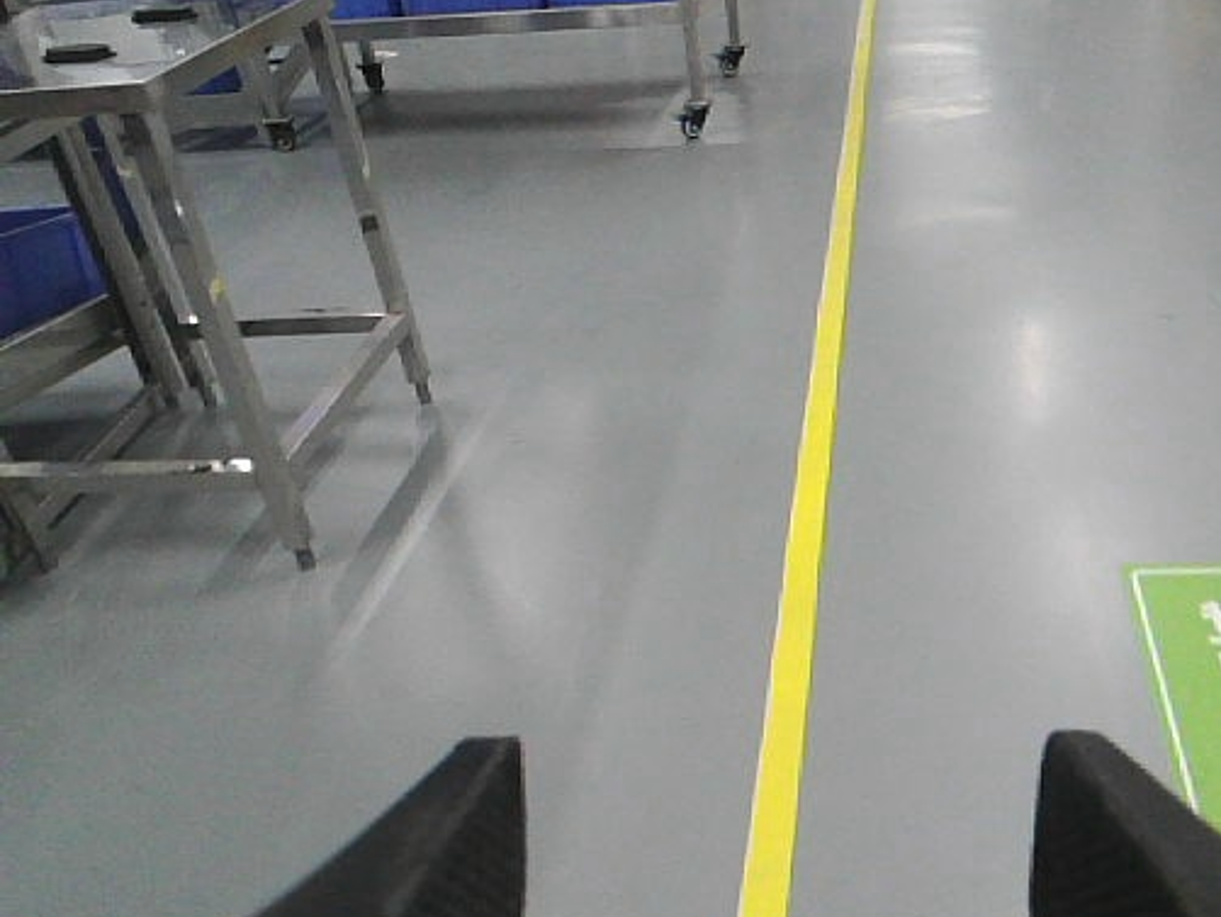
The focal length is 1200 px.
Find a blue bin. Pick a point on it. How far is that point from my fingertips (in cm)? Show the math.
Where the fingertips would meet: pixel (778, 821), depth ≈ 12.0 cm
Blue bin: pixel (52, 246), depth ≈ 229.6 cm
Forward = object depth - fingertip depth = 229.6 - 12.0 = 217.6 cm
Right of the fingertips ≈ -137.0 cm
Down from the fingertips ≈ -54.9 cm
Total distance = √(forward² + right² + down²) = √(217.6² + (-137.0)² + (-54.9)²) = 262.9 cm
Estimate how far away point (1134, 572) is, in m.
1.827
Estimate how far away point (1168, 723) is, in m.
1.558
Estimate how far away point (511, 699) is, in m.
1.693
